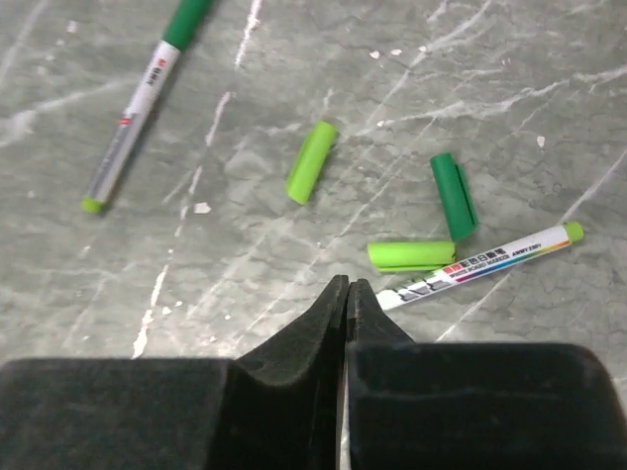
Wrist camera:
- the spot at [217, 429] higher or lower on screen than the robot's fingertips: lower
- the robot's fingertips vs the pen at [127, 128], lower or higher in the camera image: lower
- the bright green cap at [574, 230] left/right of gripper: right
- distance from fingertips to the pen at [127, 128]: 16.3 centimeters
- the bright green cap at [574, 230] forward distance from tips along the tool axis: 4.9 centimeters
